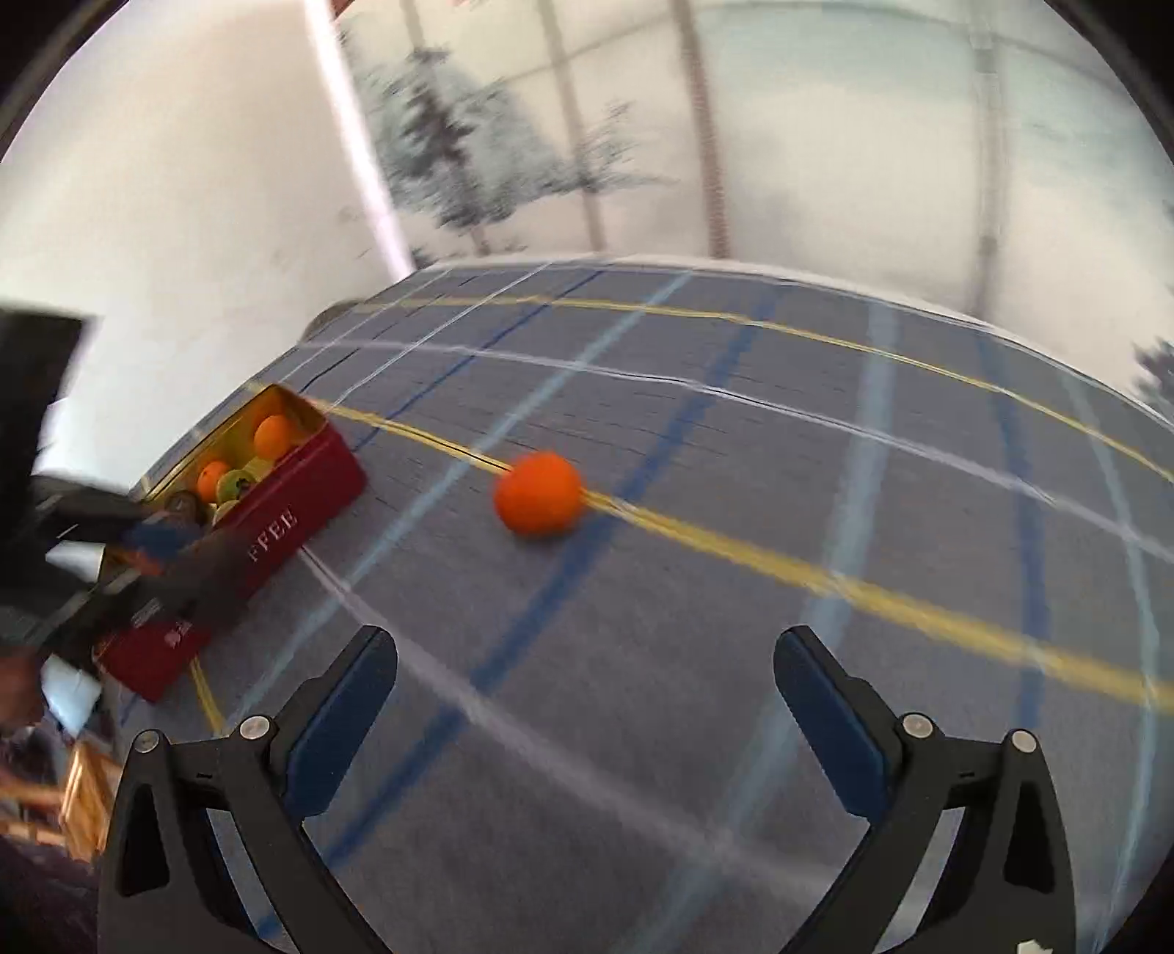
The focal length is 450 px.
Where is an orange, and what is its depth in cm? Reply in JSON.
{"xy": [540, 492], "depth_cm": 19.4}
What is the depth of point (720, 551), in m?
0.185
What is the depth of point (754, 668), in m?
0.146
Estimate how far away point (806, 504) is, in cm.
19.3
